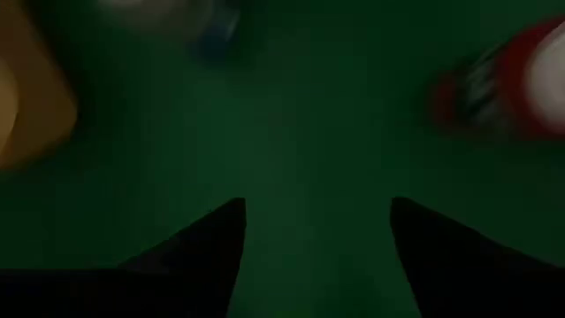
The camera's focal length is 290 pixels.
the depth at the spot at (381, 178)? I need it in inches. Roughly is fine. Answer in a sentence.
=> The estimated depth of the spot at (381, 178) from the camera is 11 in.
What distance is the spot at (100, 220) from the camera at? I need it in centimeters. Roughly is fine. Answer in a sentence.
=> The distance from the camera to the spot at (100, 220) is 32 cm.
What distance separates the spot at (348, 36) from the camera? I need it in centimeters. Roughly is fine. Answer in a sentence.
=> The range from the camera to the spot at (348, 36) is 27 cm.
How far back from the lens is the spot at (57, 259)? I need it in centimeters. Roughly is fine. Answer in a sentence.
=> The spot at (57, 259) sits 33 cm from the camera.
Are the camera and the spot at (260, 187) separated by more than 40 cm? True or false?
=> False
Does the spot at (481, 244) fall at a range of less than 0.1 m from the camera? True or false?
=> True
